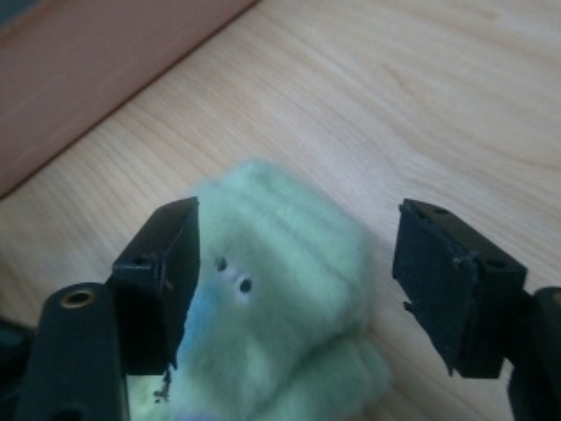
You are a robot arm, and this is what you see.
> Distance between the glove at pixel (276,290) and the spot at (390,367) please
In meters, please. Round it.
About 0.05 meters
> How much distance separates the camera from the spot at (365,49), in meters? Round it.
About 0.21 meters
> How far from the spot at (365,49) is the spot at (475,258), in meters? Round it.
About 0.17 meters
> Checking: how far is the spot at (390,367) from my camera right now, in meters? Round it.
About 0.14 meters
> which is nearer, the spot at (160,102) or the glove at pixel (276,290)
The glove at pixel (276,290)
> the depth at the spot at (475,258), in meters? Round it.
About 0.07 meters
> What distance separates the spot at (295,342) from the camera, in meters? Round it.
About 0.10 meters
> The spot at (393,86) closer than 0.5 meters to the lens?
Yes
